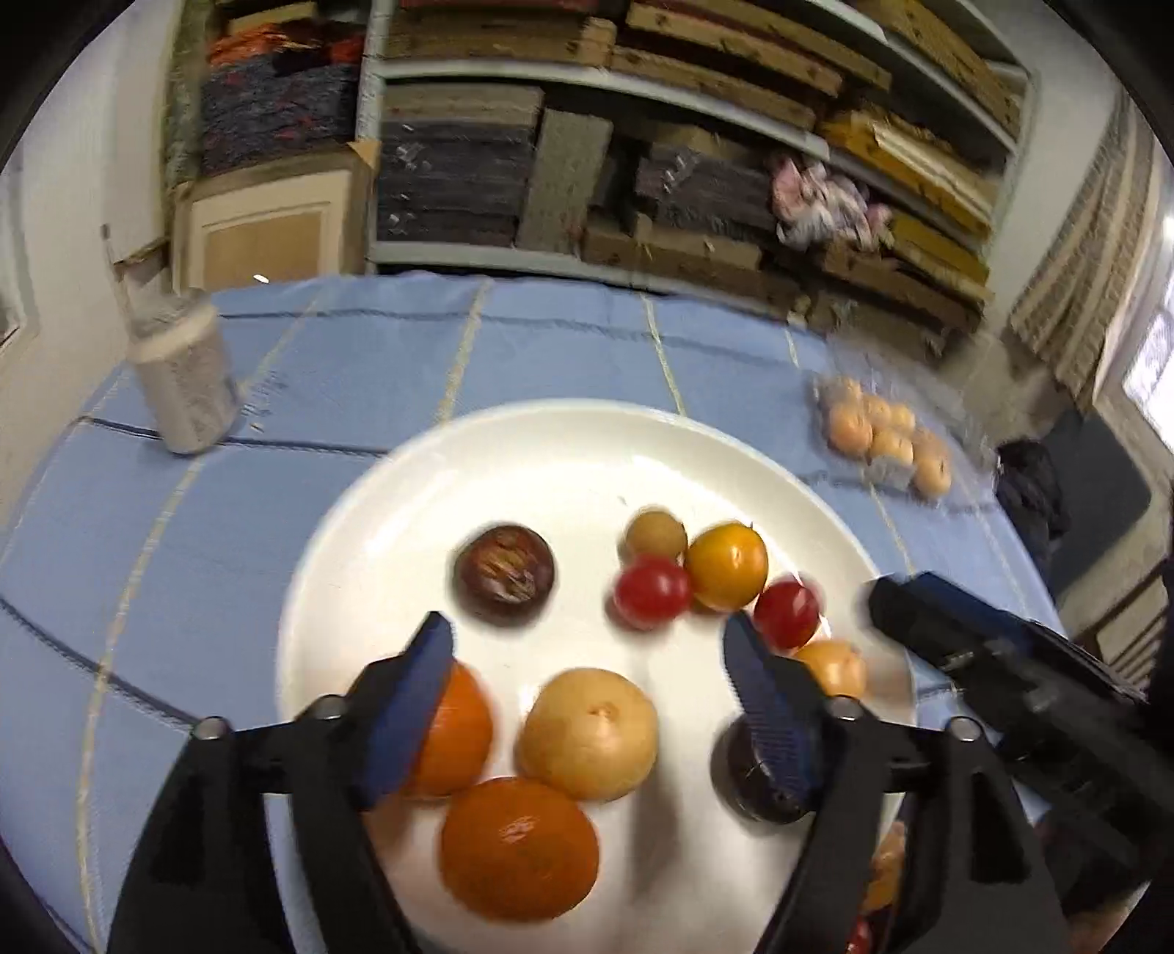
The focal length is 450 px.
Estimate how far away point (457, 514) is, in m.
0.197
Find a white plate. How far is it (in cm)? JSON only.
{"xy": [690, 875], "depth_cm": 11.6}
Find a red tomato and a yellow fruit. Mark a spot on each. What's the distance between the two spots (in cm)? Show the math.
Red tomato: at (654, 591), depth ≈ 17.0 cm
Yellow fruit: at (727, 564), depth ≈ 17.7 cm
Gap across the image ≈ 3.3 cm
Depth gap = 17.7 - 17.0 = 0.7 cm
Distance = √(gap across the image² + depth gap²) = √(3.3² + 0.7²) = 3.4 cm
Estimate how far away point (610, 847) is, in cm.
12.2
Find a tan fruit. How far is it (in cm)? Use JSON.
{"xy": [850, 428], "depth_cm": 31.1}
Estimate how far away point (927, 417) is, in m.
0.291
